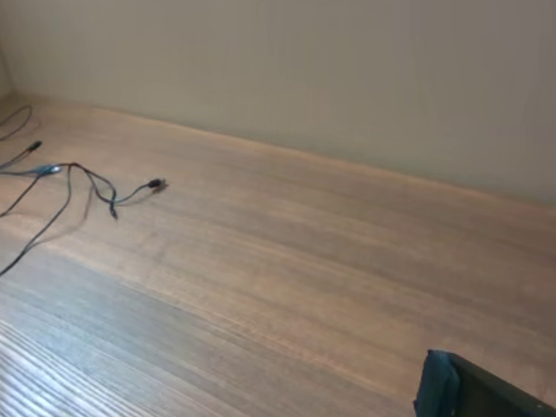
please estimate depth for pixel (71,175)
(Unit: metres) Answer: 0.776 metres from the camera.
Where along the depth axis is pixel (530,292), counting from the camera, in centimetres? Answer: Looks like 59.2 centimetres.
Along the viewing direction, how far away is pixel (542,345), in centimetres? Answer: Pixel (542,345) sits about 53.6 centimetres away.
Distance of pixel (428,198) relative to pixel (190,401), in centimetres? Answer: Close to 45.0 centimetres.
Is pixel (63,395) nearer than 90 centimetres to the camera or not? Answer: Yes.
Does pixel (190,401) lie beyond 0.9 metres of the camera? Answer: No.
